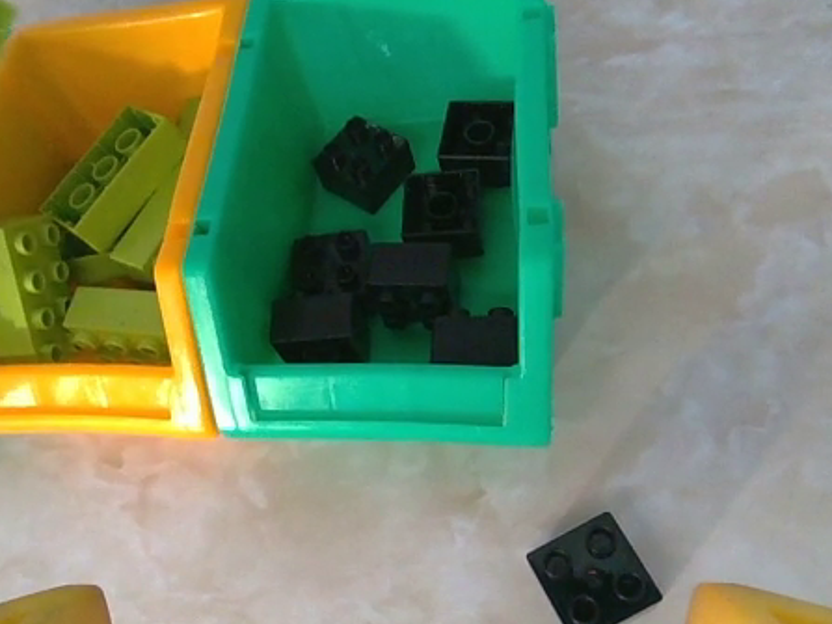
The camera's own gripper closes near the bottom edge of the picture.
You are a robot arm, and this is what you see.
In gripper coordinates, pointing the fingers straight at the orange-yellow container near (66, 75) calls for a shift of 15 cm to the left and 4 cm up.
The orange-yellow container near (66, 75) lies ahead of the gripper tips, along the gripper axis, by 30 cm.
